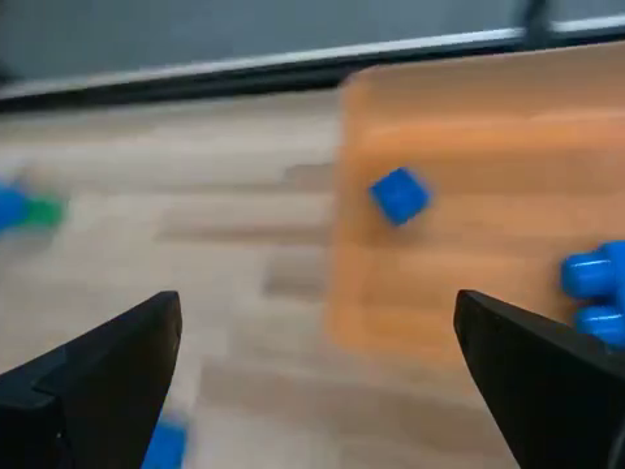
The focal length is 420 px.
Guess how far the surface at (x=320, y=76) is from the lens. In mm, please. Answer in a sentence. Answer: The surface at (x=320, y=76) lies at roughly 366 millimeters from the camera.
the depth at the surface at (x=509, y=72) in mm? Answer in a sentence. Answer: Along the camera's viewing axis, the surface at (x=509, y=72) is 278 millimeters out.
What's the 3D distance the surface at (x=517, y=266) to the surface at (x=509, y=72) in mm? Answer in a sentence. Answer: Measured point to point, the surface at (x=517, y=266) and the surface at (x=509, y=72) are 128 millimeters apart.
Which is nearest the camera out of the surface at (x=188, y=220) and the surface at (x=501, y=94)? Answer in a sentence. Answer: For the surface at (x=188, y=220) versus the surface at (x=501, y=94), closer to the camera is the surface at (x=501, y=94).
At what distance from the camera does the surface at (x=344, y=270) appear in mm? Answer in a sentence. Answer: In this image, the depth of the surface at (x=344, y=270) is roughly 328 millimeters.
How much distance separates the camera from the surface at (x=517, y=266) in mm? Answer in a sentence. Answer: The camera sees the surface at (x=517, y=266) at a depth of 298 millimeters.
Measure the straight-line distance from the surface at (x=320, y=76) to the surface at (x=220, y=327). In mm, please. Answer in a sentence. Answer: The straight-line distance between the surface at (x=320, y=76) and the surface at (x=220, y=327) is 230 millimeters.
